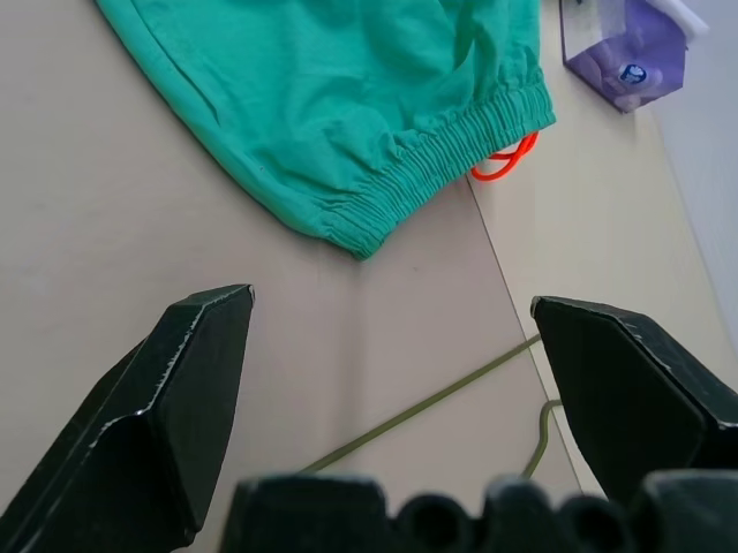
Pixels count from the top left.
Using depth, how far is the spot at (x=413, y=339) from the gathered waistband at (x=450, y=149)?

distance from the spot at (x=413, y=339) to the gathered waistband at (x=450, y=149) is roughly 0.100 meters

distance from camera to the spot at (x=298, y=204)?

The spot at (x=298, y=204) has a depth from the camera of 0.195 meters.

camera distance: the spot at (x=228, y=21) less than the gathered waistband at (x=450, y=149)? True or false?

true

How far are the spot at (x=135, y=225) and the spot at (x=196, y=22) from each other?

The real-world distance between the spot at (x=135, y=225) and the spot at (x=196, y=22) is approximately 0.093 meters.

What's the depth of the spot at (x=135, y=225) in this frame?

Along the camera's viewing axis, the spot at (x=135, y=225) is 0.159 meters out.

Please report the distance between the lens and the spot at (x=438, y=255).

The distance between the lens and the spot at (x=438, y=255) is 0.261 meters.

Tell me the distance from the viewpoint to the spot at (x=302, y=85).

The z-distance from the camera to the spot at (x=302, y=85) is 0.210 meters.

Where along the depth axis is the spot at (x=413, y=339), counting from the camera?

The scene depth at the spot at (x=413, y=339) is 0.233 meters.

